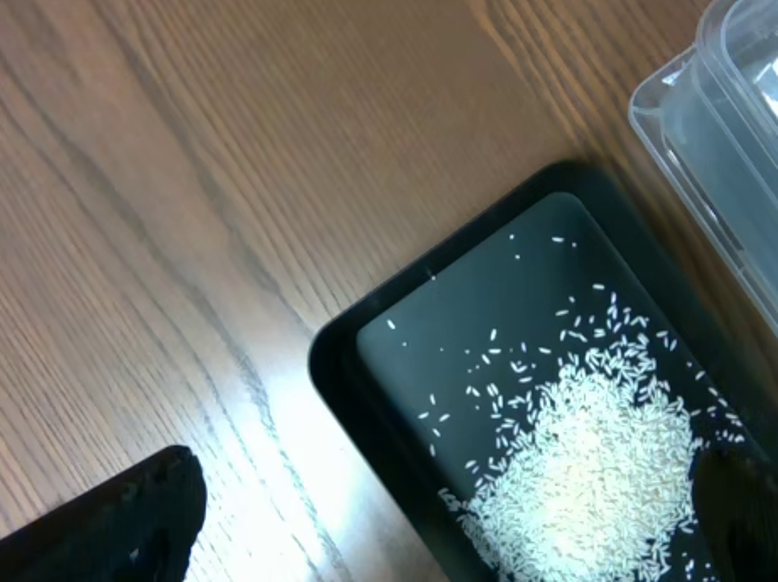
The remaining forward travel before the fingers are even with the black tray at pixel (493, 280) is 21.8 cm.
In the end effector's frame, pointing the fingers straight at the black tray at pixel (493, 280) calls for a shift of 3.0 cm right and 7.0 cm down.
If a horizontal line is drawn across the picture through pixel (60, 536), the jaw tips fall above it.
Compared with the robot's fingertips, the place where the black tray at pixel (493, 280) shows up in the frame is higher.
